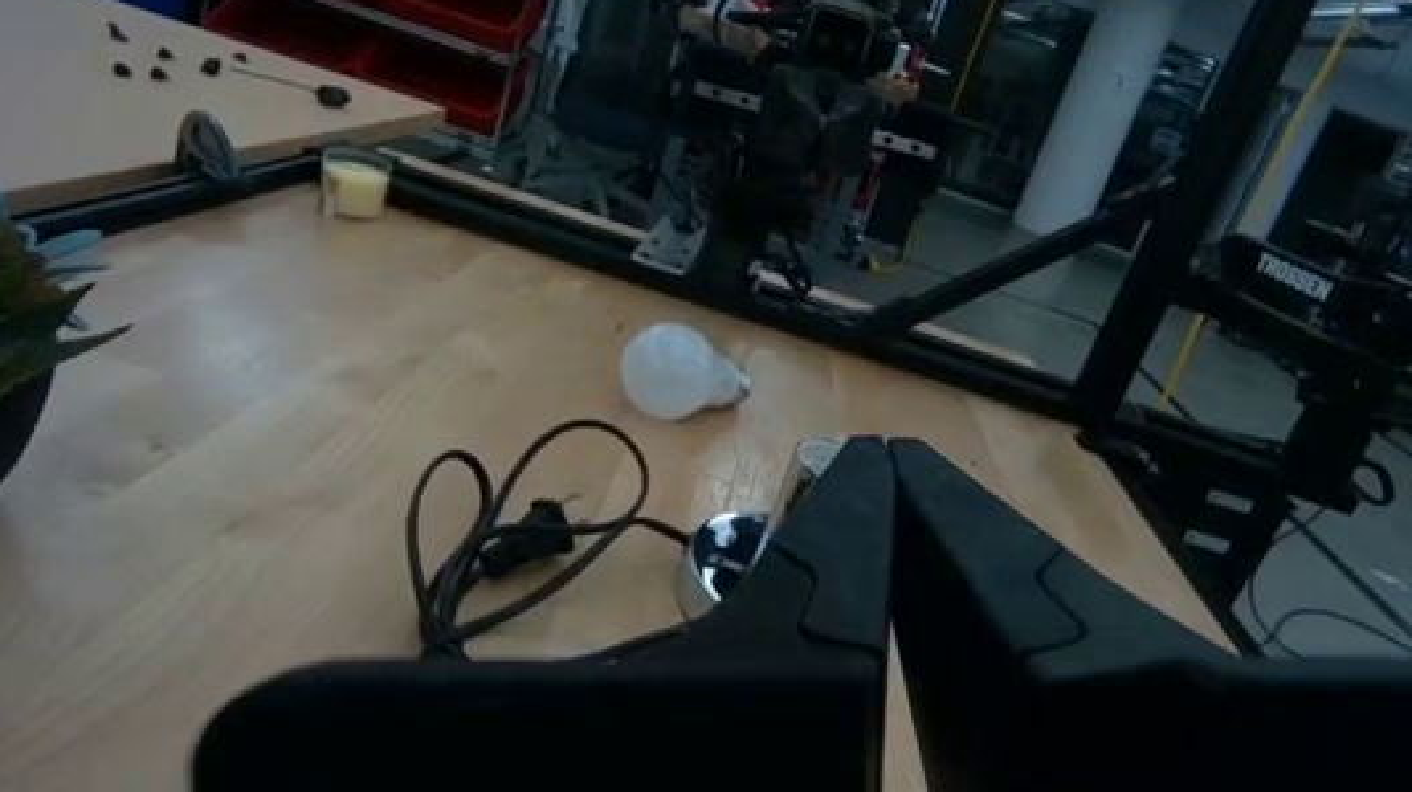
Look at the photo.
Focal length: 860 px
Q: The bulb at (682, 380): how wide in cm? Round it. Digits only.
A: 6
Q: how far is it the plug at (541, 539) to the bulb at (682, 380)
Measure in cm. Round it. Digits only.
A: 18
